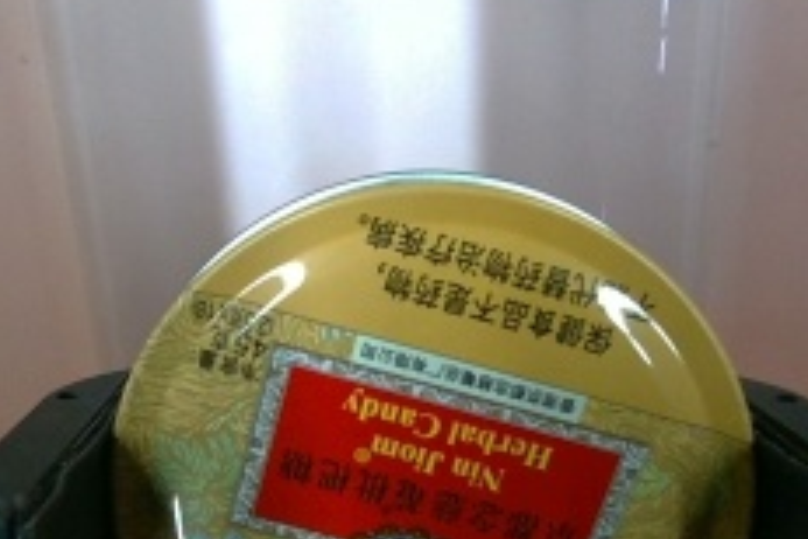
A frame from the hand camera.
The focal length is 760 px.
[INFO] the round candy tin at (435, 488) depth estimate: 70 millimeters.
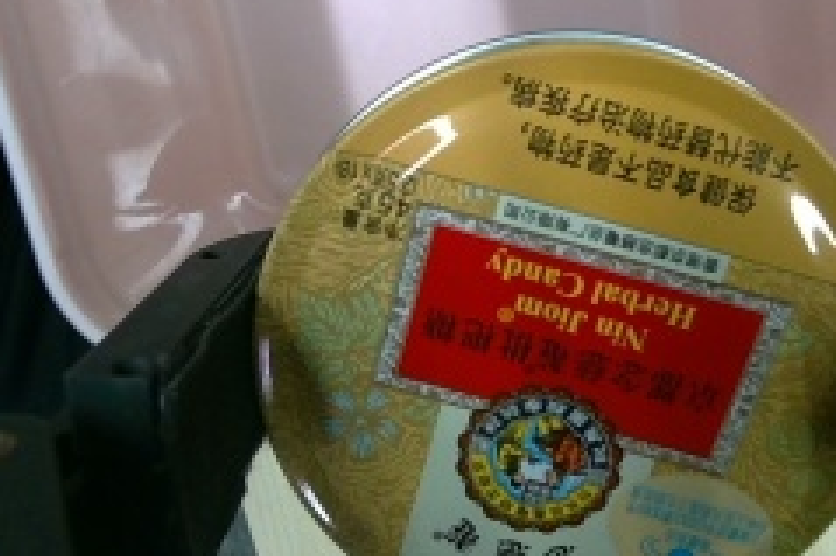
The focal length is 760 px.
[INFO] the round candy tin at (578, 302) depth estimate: 69 millimeters.
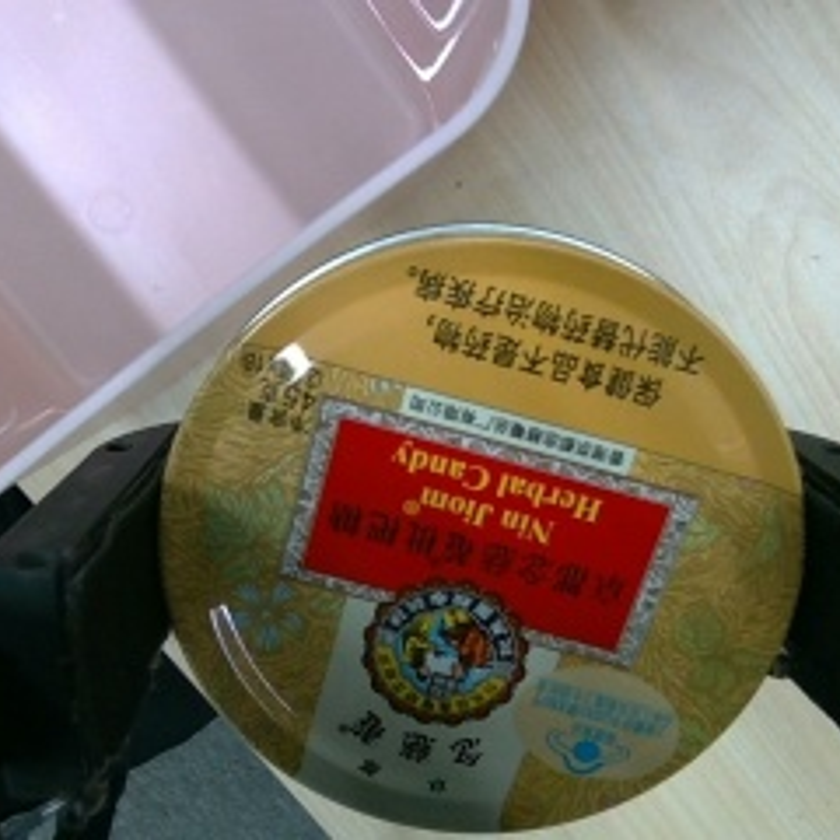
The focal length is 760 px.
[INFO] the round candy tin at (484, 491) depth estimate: 69 millimeters.
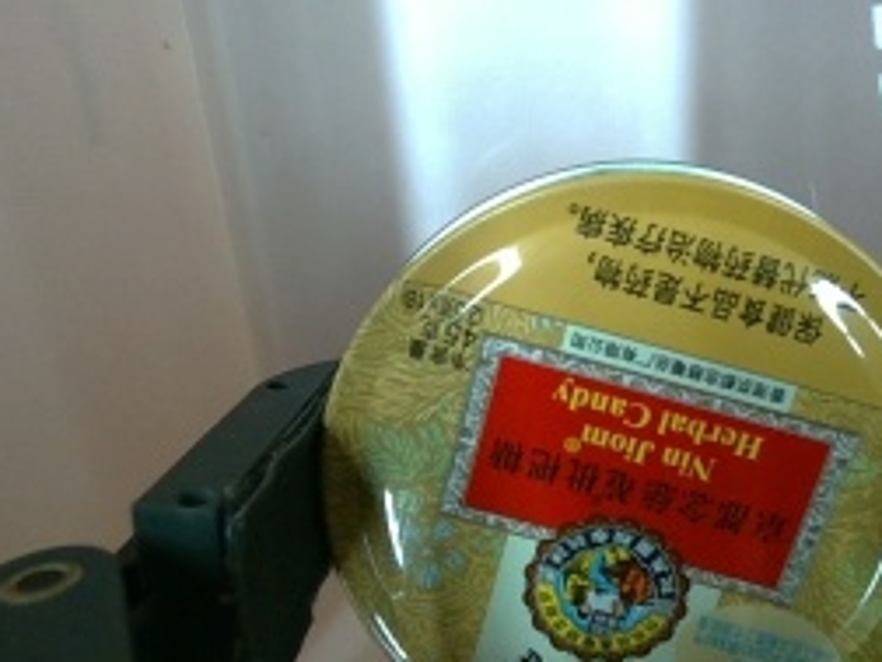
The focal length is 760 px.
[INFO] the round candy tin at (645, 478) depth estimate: 70 millimeters.
